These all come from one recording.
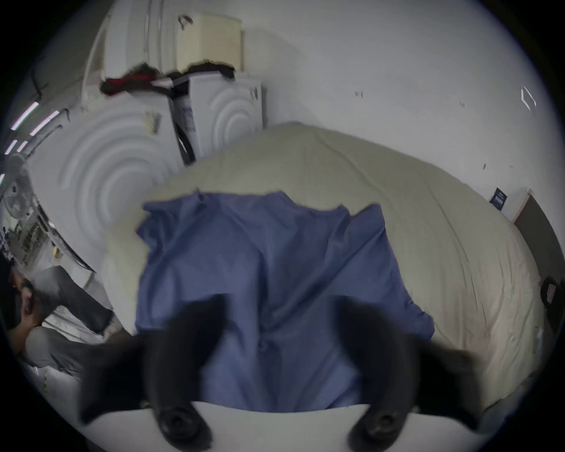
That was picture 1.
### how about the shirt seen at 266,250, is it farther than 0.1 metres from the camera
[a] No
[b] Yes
[b] Yes

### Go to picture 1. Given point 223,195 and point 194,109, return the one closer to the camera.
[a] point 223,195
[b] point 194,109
[a] point 223,195

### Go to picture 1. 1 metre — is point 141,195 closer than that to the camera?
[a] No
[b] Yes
[b] Yes

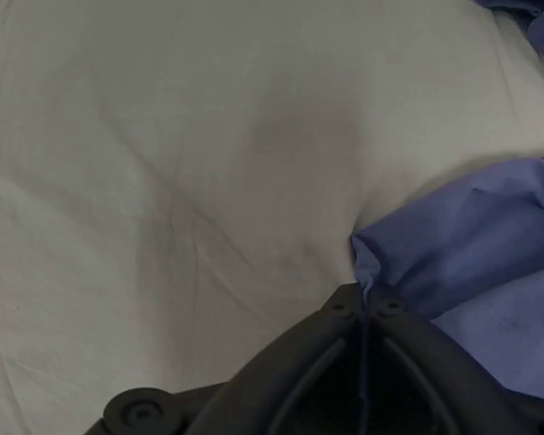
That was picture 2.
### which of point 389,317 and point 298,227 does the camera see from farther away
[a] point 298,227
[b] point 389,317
[a] point 298,227

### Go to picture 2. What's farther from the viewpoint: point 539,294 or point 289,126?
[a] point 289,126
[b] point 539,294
[a] point 289,126

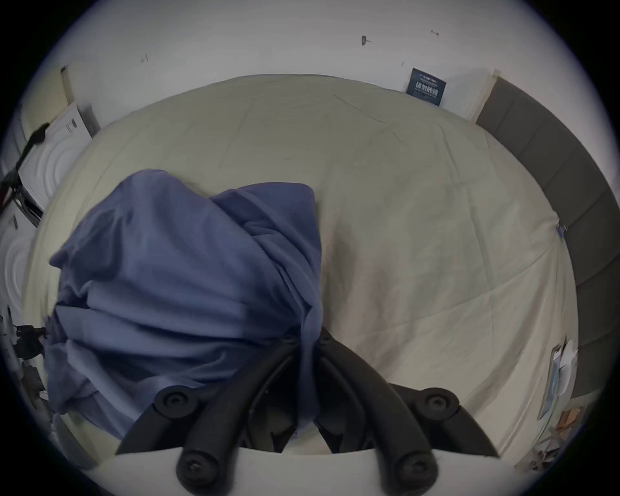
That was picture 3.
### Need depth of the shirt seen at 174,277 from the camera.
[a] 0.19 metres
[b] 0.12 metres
[b] 0.12 metres

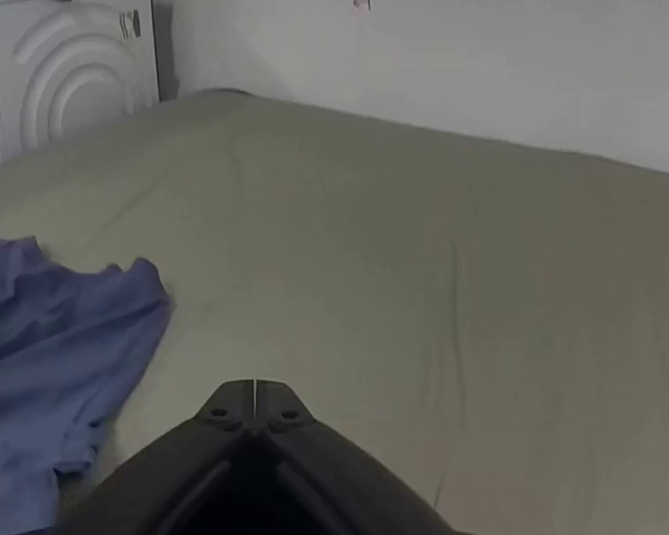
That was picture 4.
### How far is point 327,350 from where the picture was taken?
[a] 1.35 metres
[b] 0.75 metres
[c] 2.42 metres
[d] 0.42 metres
[d] 0.42 metres

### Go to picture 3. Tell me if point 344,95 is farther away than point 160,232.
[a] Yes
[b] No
[a] Yes

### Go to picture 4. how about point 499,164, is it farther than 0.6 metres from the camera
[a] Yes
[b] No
[a] Yes

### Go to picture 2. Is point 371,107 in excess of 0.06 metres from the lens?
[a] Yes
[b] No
[a] Yes

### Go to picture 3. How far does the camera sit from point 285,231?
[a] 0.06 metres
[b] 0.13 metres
[b] 0.13 metres

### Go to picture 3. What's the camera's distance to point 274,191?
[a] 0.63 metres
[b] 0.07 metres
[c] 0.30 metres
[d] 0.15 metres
[d] 0.15 metres

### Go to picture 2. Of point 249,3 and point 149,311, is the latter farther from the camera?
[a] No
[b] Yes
[a] No

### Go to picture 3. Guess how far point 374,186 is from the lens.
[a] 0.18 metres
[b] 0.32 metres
[a] 0.18 metres

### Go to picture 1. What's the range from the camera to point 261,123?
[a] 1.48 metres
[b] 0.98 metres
[b] 0.98 metres

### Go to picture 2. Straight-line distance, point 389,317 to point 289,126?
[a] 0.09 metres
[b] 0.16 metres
[a] 0.09 metres

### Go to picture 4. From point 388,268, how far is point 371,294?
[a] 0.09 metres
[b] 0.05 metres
[b] 0.05 metres

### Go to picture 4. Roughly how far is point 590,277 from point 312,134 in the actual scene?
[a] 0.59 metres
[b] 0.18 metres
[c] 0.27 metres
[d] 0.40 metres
[a] 0.59 metres

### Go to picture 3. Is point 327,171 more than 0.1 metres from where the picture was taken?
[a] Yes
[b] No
[a] Yes

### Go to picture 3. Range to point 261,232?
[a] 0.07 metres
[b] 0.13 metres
[b] 0.13 metres

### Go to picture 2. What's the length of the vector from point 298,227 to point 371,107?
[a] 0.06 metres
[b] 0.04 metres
[a] 0.06 metres

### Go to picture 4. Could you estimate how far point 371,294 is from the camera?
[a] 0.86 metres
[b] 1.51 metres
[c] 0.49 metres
[c] 0.49 metres

